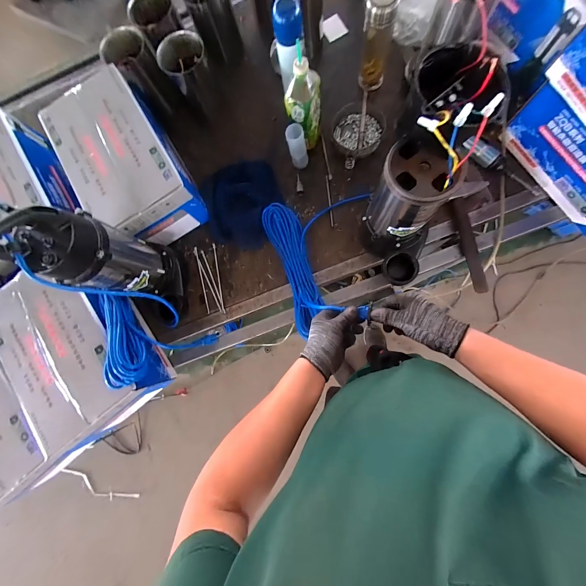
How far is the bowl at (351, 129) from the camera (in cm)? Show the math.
Opposite edges: (357, 103), (357, 159)
Real size ≈ 15.3 cm
Apparent size = 159 - 103 = 56 px
Focal length ≈ 260 px
Depth = focal length · real size / apparent size = 260 · 15.3 / 56 = 71.0 cm
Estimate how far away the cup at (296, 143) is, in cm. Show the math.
Opposite edges: (292, 123), (301, 169)
Real size ≈ 12.4 cm
Apparent size = √((301 - 292)² + (169 - 123)²) = 47 px
Depth = focal length · real size / apparent size = 260 · 12.4 / 47 = 68.6 cm
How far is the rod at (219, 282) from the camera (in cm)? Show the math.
Opposite edges: (212, 243), (222, 313)
Real size ≈ 19.5 cm
Apparent size = √((222 - 212)² + (313 - 243)²) = 71 px
Depth = focal length · real size / apparent size = 260 · 19.5 / 71 = 71.4 cm
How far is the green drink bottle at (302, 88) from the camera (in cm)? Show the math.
Opposite edges: (297, 40), (311, 149)
Real size ≈ 26.8 cm
Apparent size = √((311 - 297)² + (149 - 40)²) = 110 px
Depth = focal length · real size / apparent size = 260 · 26.8 / 110 = 63.3 cm
